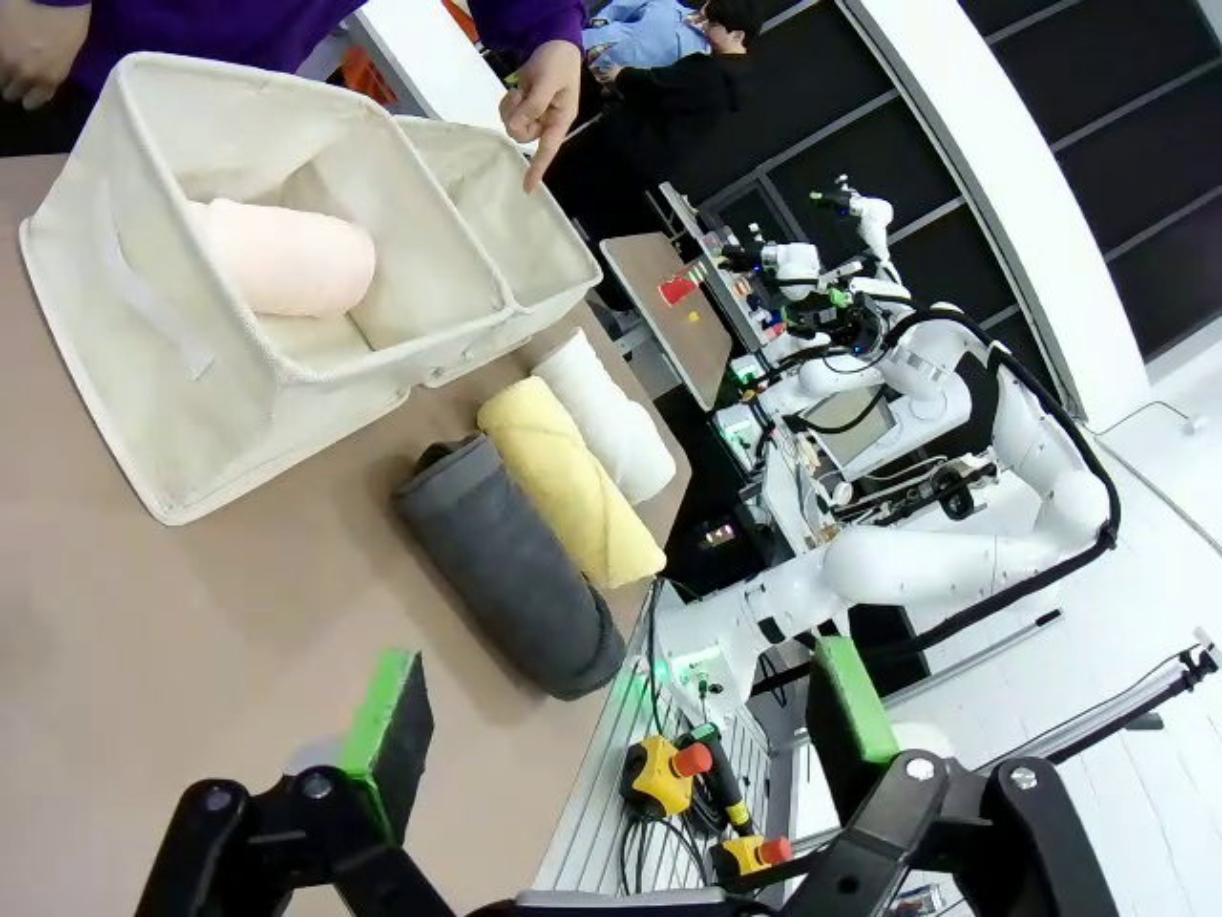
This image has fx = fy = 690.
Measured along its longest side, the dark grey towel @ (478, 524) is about 21.7 centimeters.
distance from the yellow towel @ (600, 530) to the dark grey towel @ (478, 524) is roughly 18.1 centimeters
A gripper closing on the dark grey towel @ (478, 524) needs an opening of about 8.3 centimeters.
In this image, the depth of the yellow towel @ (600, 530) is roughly 63.1 centimeters.
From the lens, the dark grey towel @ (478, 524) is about 47.0 centimeters away.
